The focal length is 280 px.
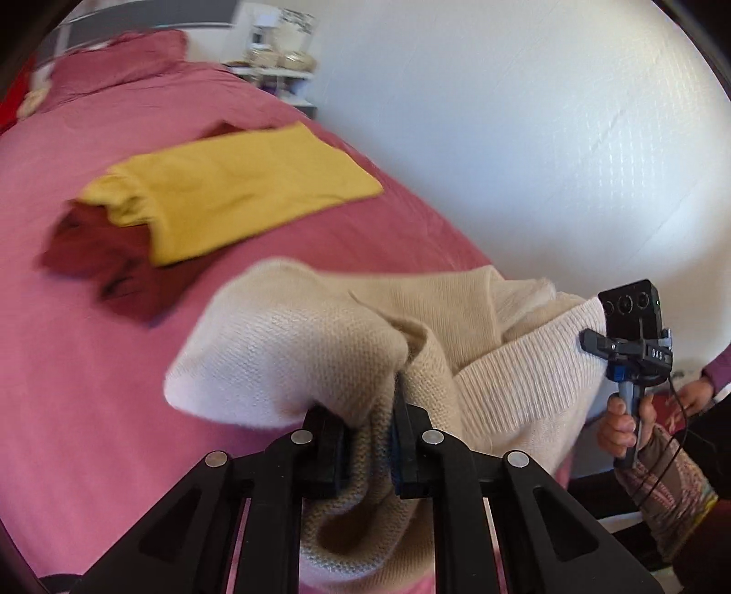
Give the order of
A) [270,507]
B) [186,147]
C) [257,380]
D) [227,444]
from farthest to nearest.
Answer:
1. [186,147]
2. [227,444]
3. [257,380]
4. [270,507]

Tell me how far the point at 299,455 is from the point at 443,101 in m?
1.317

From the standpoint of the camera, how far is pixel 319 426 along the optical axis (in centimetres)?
8.8

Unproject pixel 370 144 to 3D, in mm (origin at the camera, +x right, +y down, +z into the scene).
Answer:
(28, -834, 1246)

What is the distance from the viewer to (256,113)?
534mm

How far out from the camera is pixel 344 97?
119.5 cm

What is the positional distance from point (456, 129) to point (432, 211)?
0.734 m

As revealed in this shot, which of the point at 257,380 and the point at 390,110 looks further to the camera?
the point at 390,110

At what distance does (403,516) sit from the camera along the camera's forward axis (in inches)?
3.15

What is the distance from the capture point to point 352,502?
0.261ft

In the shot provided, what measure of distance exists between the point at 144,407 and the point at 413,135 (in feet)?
4.395

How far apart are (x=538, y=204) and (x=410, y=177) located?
1.967ft

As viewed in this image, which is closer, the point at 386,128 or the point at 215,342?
the point at 215,342

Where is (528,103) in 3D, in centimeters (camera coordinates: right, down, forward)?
(62.6, -78.4, 70.9)

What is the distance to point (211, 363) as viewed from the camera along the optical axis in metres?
0.092

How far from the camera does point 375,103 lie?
1.118 metres

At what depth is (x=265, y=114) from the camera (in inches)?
21.60

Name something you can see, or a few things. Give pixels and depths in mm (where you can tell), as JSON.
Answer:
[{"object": "folded yellow garment", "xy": [238, 183]}, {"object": "pink bed cover", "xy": [92, 411]}, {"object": "dark red garment", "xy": [101, 256]}, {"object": "cream knitted sweater", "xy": [320, 347], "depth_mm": 94}]
